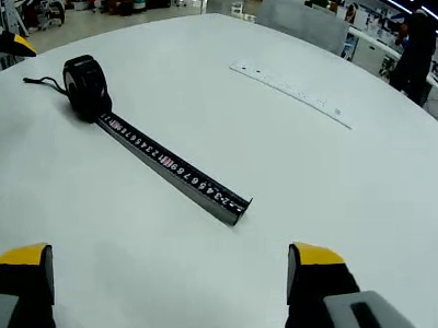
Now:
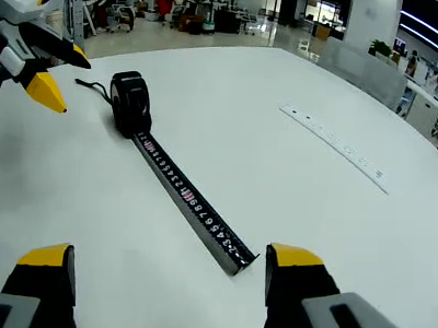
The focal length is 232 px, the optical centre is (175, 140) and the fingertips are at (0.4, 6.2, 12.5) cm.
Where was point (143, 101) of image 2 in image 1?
[100, 82]
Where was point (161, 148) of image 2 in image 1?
[128, 123]
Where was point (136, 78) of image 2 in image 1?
[89, 61]
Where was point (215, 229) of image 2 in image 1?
[202, 186]
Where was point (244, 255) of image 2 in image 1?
[238, 203]
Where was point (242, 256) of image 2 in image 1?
[237, 205]
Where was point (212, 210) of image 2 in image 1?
[195, 170]
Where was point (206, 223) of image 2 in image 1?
[193, 183]
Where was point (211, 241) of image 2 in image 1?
[203, 198]
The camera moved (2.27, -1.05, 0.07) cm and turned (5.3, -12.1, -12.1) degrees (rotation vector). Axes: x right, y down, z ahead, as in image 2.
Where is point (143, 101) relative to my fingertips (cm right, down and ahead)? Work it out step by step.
Match in image 1: (100, 82)
Lens distortion: too large to triangulate
Depth by eye ≈ 32.8 cm
Right of the camera = (x - centre x) * depth / focal length = (143 - 175) * 32.8 / 232 = -4.5 cm
Down from the camera = (y - centre y) * depth / focal length = (101 - 140) * 32.8 / 232 = -5.5 cm
From the fingertips = (right, down, depth) - fingertips = (-4.5, -5.5, 32.8) - (0.4, 6.2, 12.5) = (-4.9, -11.7, 20.3) cm
Between the fingers? no
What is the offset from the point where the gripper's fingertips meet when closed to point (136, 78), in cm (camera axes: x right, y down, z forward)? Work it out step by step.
Match in image 1: (89, 61)
Lens distortion: too large to triangulate
Depth by eye ≈ 33.0 cm
Right of the camera ≈ -5.7 cm
Down from the camera ≈ -9.2 cm
From the fingertips = (right, down, depth) - fingertips = (-5.7, -9.2, 33.0) - (0.4, 6.2, 12.5) = (-6.1, -15.4, 20.5) cm
Between the fingers? no
